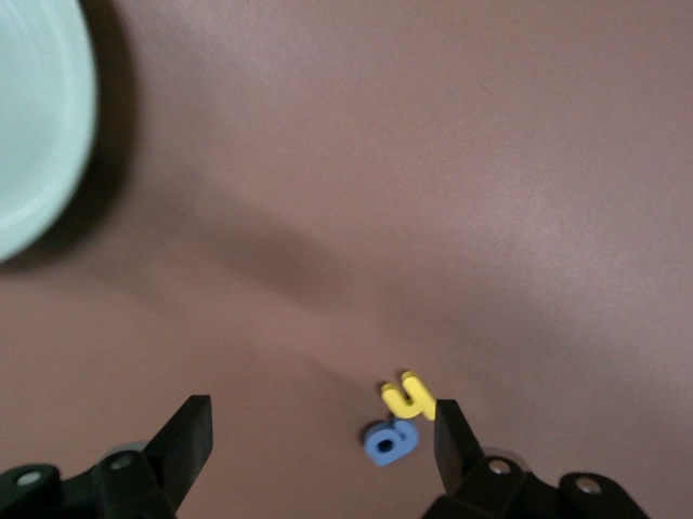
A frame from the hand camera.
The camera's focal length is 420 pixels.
[INFO] the green plate at (47,58) depth (from camera): 20.0 cm
[INFO] the green plate at (47,58) height off gripper centerline, wrist view: 15.7 cm up
[INFO] the green plate at (47,58) left/right of gripper: left
